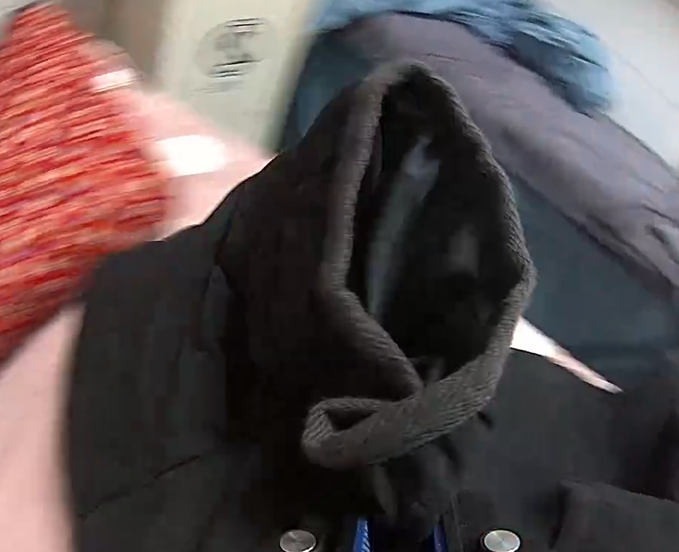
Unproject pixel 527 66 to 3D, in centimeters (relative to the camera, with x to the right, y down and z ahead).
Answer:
(52.6, -63.3, 115.9)

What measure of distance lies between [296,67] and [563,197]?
0.63 metres

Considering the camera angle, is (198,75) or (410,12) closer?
(198,75)

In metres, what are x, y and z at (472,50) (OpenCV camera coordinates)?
(0.315, -0.584, 1.026)

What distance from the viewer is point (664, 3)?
0.96 m

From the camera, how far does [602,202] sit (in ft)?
2.46

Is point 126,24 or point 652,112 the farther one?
point 652,112

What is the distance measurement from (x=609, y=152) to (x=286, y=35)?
2.419 feet

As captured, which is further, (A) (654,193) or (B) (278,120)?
(B) (278,120)

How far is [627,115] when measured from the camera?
1.20m

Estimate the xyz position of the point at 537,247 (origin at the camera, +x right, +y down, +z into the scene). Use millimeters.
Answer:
(411, -67, 891)

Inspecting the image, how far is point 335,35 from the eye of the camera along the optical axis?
43.59 inches

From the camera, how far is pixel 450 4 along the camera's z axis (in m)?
1.10

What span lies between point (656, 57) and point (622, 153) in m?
0.55

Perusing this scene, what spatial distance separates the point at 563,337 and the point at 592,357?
0.265ft

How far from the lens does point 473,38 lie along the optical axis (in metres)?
1.09

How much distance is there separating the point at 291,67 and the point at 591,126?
2.379 ft

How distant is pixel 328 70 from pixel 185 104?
1.643ft

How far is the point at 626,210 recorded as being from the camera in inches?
28.32

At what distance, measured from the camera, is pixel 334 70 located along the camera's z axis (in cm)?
115.7

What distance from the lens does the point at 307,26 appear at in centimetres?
85.6
